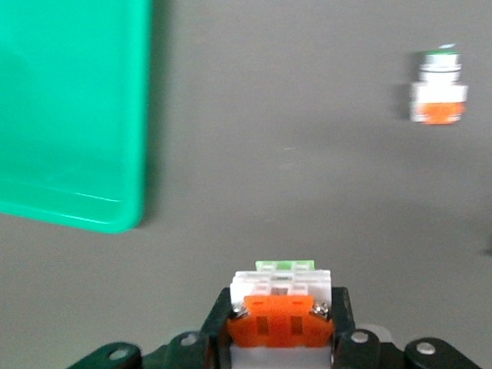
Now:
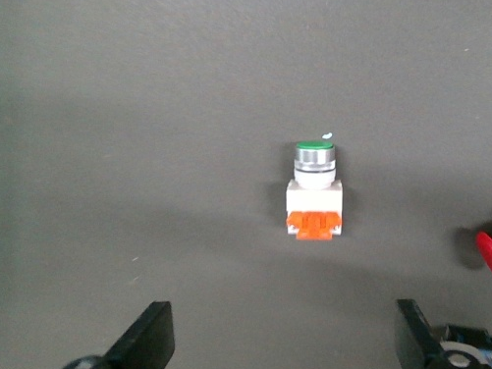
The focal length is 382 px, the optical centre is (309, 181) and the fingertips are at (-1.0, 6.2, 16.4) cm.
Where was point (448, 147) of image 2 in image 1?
out of view
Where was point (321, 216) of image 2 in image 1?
[442, 107]
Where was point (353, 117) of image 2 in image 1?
[470, 29]
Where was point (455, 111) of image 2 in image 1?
out of view
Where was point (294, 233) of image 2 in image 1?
[423, 120]
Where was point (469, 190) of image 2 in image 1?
out of view
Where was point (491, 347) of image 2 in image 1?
out of view
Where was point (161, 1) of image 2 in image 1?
out of view
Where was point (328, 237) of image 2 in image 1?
[446, 122]
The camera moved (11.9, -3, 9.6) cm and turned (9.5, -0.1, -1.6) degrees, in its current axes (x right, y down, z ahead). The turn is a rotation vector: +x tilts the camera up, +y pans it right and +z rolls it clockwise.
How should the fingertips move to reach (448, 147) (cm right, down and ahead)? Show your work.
Match in image 1: out of view, so can't triangulate
Depth by eye ≈ 26.8 cm
Right of the camera = (x - centre x) * depth / focal length = (448 - 309) * 26.8 / 382 = 9.8 cm
Down from the camera = (y - centre y) * depth / focal length = (147 - 181) * 26.8 / 382 = -2.4 cm
From the fingertips = (right, down, depth) - fingertips = (9.8, -2.4, 26.8) - (-1.0, 6.2, 16.4) = (10.8, -8.6, 10.4) cm
Between the fingers? no
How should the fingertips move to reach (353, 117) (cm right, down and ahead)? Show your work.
Match in image 1: (470, 29)
Lens distortion: small
Without the rotation = (470, 29) rotated by (-9.5, 0.1, 1.6) degrees = (466, 103)
Parallax in x = 466 - 353 = 113 px
Pixels from centre = 466 - 309 = 157 px
Depth = (focal length * move right - pixels from centre * move ahead) / parallax = (382 * 11.9 - 157 * 9.6) / 113 = (4545.8 - 1507.2) / 113 = 3038.6 / 113 = 26.9 cm
Right of the camera = (x - centre x) * depth / focal length = (353 - 309) * 26.9 / 382 = 3.1 cm
Down from the camera = (y - centre y) * depth / focal length = (117 - 181) * 26.9 / 382 = -4.5 cm
From the fingertips = (right, down, depth) - fingertips = (3.1, -4.5, 26.9) - (-1.0, 6.2, 16.4) = (4.1, -10.7, 10.5) cm
Between the fingers? no
